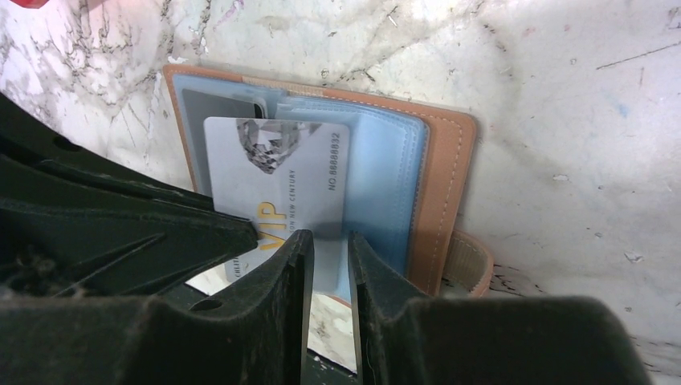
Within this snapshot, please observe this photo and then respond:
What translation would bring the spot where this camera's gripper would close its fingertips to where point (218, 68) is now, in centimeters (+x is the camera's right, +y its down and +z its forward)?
(-5.7, -8.2, 2.4)

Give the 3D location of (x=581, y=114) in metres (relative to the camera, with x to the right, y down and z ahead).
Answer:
(0.063, -0.021, 0.091)

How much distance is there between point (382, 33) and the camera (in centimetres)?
11.6

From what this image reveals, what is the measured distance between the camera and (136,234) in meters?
0.133

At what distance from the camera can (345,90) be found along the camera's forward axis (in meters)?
0.132

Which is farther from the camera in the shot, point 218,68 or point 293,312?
point 218,68

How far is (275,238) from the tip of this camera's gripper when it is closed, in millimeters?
27

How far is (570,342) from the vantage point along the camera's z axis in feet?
0.100

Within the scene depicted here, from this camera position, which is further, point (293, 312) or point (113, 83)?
point (113, 83)

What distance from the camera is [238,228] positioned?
14.6cm

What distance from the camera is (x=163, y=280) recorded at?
0.484ft

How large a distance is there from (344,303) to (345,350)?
0.117ft

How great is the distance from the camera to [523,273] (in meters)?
0.116

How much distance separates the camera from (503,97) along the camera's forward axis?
0.101 metres

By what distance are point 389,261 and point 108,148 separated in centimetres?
28.5

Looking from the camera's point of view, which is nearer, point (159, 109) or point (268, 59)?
point (268, 59)

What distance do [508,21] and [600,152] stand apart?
0.043 metres

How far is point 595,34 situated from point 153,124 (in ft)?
0.799

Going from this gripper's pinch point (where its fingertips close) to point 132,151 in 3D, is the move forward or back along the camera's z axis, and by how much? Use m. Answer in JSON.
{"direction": "forward", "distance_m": 0.124}

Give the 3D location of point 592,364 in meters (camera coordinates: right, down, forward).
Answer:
(0.021, 0.015, 0.029)

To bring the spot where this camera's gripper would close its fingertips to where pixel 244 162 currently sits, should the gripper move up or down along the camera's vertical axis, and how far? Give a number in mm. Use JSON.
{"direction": "up", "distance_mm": 32}

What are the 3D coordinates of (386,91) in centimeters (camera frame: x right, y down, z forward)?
(1.5, -3.6, 12.2)

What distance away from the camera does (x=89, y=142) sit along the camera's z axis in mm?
325

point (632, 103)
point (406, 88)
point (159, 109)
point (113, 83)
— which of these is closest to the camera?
point (632, 103)

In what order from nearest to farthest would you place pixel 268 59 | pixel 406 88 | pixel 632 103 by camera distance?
pixel 632 103 → pixel 406 88 → pixel 268 59

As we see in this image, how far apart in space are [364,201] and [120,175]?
0.097 m

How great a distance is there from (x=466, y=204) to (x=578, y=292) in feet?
0.140
